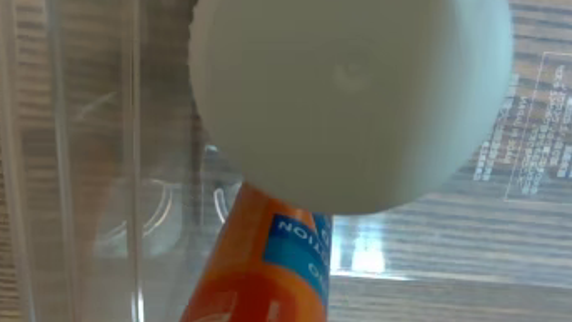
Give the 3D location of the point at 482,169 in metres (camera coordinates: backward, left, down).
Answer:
(-0.175, -0.064, 0.003)

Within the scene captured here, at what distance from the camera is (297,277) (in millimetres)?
94

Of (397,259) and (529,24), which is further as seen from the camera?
(397,259)

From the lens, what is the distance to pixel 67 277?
0.18 m

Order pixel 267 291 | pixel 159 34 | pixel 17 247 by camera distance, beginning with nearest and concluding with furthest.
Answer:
pixel 267 291 < pixel 159 34 < pixel 17 247

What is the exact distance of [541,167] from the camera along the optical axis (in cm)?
17.5

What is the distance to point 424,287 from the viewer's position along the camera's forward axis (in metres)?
0.19

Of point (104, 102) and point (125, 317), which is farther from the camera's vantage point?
point (125, 317)

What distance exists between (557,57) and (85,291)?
0.17 m

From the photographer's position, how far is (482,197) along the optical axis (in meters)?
0.18

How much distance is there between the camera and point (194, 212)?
6.95 inches

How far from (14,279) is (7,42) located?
0.259ft

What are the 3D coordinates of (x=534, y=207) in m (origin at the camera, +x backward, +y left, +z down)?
(-0.180, -0.084, 0.016)

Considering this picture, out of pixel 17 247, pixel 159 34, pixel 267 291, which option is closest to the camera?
pixel 267 291

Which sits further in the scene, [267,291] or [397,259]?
[397,259]

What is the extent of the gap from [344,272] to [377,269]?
12 mm

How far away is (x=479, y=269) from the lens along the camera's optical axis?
0.615ft

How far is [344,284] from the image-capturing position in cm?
18.8

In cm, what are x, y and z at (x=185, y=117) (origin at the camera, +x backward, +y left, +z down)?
(-16.6, 3.0, -1.3)

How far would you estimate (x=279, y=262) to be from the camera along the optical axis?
96mm

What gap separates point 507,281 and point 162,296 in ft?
0.40

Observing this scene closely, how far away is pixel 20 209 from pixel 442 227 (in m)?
0.14

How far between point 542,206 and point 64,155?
15.6 cm
